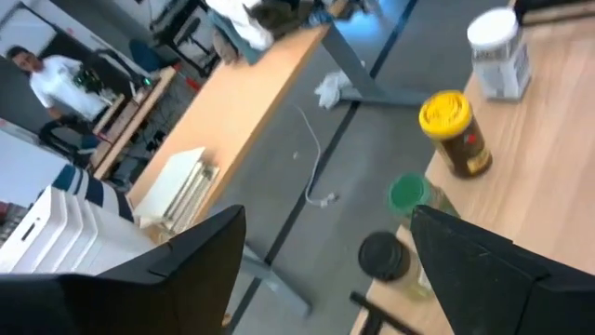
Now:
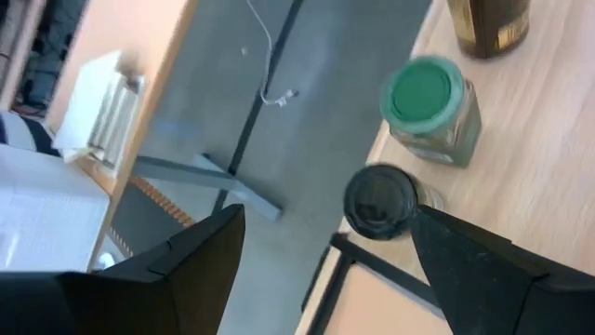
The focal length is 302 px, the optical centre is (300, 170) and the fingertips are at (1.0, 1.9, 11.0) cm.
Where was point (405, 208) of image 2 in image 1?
[395, 259]
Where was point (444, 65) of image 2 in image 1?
[421, 178]
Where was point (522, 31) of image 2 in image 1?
[484, 163]
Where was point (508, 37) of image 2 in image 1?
[475, 166]
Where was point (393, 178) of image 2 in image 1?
[388, 238]
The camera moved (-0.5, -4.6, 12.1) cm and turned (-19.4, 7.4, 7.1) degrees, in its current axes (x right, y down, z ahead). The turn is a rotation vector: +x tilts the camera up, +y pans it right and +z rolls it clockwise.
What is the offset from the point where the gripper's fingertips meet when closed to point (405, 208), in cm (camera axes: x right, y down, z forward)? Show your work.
In image 1: (395, 259)
Lens distortion: small
Without the rotation = (395, 259) rotated by (19.4, -7.4, -7.1) degrees = (354, 144)
Parallax in y = 144 − 208 = -64 px
Pixels from centre = 144 − 170 = -26 px
Depth = (focal length × move down − pixels from centre × move ahead) / parallax = (302 × (-4.6) − (-26) × 12.1) / (-64) = (-1389.2 − (-314.6)) / (-64) = -1074.6 / (-64) = 16.8 cm
Right of the camera = (x − centre x) × depth / focal length = (405 − 300) × 16.8 / 302 = 5.8 cm
Down from the camera = (y − centre y) × depth / focal length = (208 − 170) × 16.8 / 302 = 2.1 cm
Offset = (right, down, depth) − fingertips = (5.8, 2.1, 16.8) − (1.0, 1.9, 11.0) = (4.8, 0.2, 5.8) cm
Would closing now pinch that exact spot? no
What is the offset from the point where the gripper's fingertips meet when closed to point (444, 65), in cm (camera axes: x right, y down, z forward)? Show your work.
In image 1: (421, 178)
Lens distortion: small
Without the rotation = (421, 178) rotated by (19.4, -7.4, -7.1) degrees = (377, 61)
Parallax in x = 377 − 444 = -67 px
Pixels from centre = 377 − 300 = 77 px
Depth = (focal length × move right − pixels from centre × move ahead) / parallax = (302 × (-0.5) − 77 × 12.1) / (-67) = (-151 − 931.7) / (-67) = -1082.7 / (-67) = 16.2 cm
Right of the camera = (x − centre x) × depth / focal length = (444 − 300) × 16.2 / 302 = 7.7 cm
Down from the camera = (y − centre y) × depth / focal length = (65 − 170) × 16.2 / 302 = -5.6 cm
Offset = (right, down, depth) − fingertips = (7.7, -5.6, 16.2) − (1.0, 1.9, 11.0) = (6.7, -7.5, 5.2) cm
Would closing now pinch that exact spot? no
